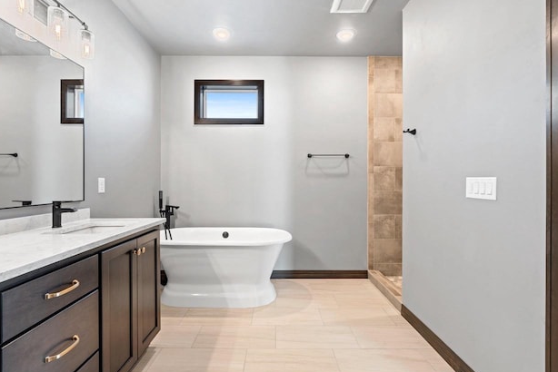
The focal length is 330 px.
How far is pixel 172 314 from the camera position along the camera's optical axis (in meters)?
2.77

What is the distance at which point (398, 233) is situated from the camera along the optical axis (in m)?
3.75

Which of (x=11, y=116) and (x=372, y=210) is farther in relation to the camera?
(x=372, y=210)

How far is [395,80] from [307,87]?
1.02 metres

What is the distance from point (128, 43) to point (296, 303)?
2.81 meters

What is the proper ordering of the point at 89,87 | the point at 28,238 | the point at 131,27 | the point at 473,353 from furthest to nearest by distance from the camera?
the point at 131,27
the point at 89,87
the point at 473,353
the point at 28,238

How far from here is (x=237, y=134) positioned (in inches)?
149

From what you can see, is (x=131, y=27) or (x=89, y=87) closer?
(x=89, y=87)

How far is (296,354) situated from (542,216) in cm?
158

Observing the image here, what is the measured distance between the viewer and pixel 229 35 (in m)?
3.23

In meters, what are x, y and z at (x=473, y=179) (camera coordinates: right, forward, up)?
(1.06, 1.77, 0.04)

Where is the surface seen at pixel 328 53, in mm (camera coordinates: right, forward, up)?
(564, 3705, 1504)

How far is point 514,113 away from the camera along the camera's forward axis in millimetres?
1474

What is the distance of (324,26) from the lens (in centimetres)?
304

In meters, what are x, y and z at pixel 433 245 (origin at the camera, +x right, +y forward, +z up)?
(1.05, 2.22, -0.41)

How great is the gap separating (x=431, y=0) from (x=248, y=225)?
2719 millimetres

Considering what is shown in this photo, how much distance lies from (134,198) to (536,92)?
2.99 metres

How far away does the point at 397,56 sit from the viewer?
12.3ft

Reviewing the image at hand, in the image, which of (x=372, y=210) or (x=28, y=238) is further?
(x=372, y=210)

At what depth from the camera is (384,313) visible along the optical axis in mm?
2800

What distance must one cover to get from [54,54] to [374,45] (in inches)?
114

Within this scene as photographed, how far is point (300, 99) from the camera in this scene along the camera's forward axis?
12.4 ft

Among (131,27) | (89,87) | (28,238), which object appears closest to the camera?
(28,238)
